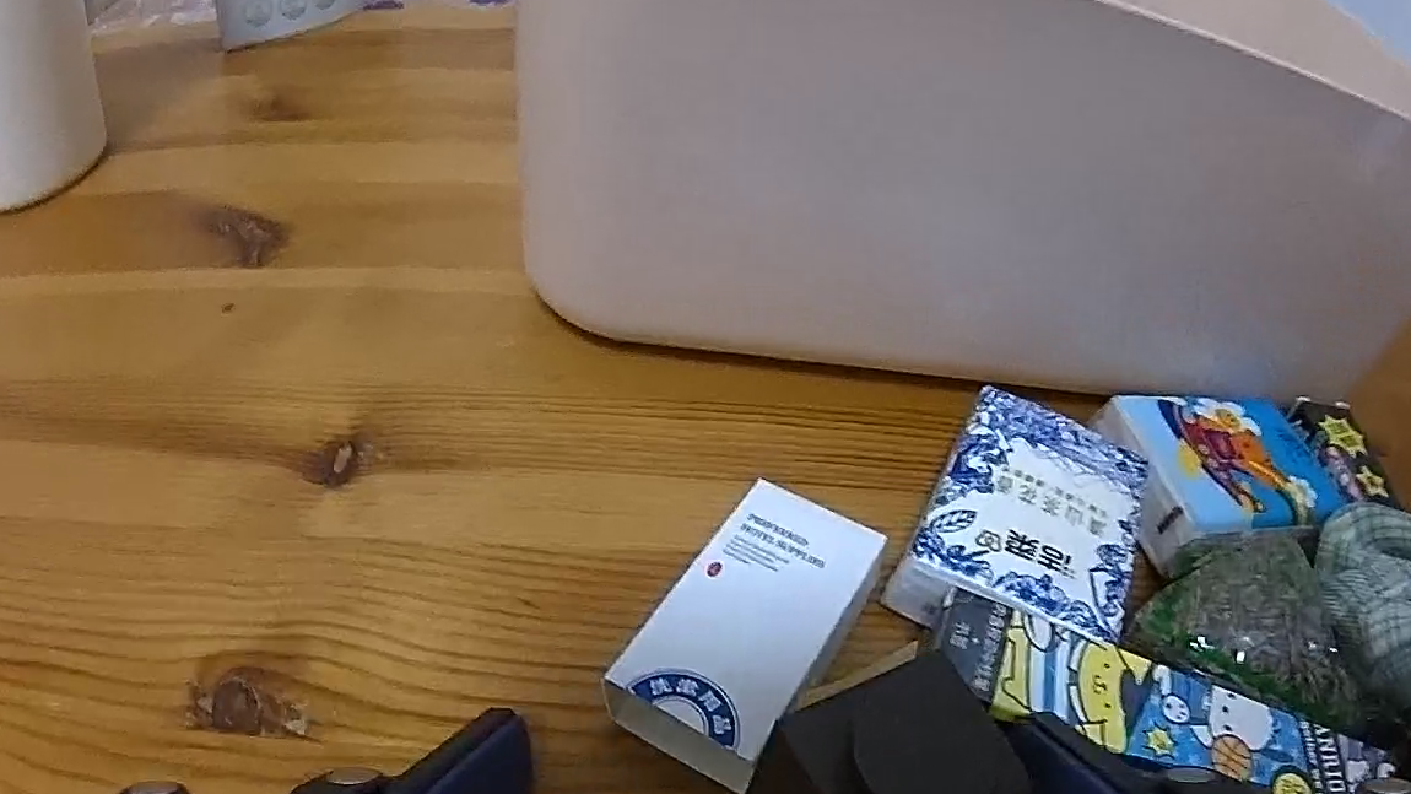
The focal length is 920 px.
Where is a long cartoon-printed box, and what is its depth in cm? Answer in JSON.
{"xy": [1140, 709], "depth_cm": 16.5}
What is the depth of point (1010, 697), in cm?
16.2
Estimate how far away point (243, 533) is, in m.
0.18
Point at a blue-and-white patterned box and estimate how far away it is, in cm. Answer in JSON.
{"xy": [1031, 516], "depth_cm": 19.3}
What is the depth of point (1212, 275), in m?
0.21
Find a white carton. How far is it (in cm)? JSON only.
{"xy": [758, 615], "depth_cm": 17.4}
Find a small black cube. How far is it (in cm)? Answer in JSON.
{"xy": [881, 792], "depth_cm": 12.4}
